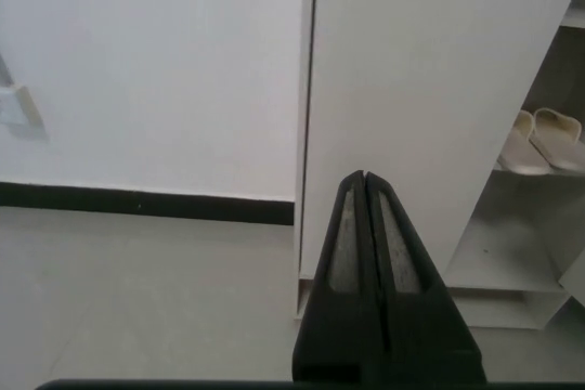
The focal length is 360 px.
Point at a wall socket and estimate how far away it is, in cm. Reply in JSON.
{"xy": [13, 108], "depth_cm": 54.0}
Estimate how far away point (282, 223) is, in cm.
70.1
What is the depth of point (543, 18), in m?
0.283
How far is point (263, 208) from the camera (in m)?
0.680
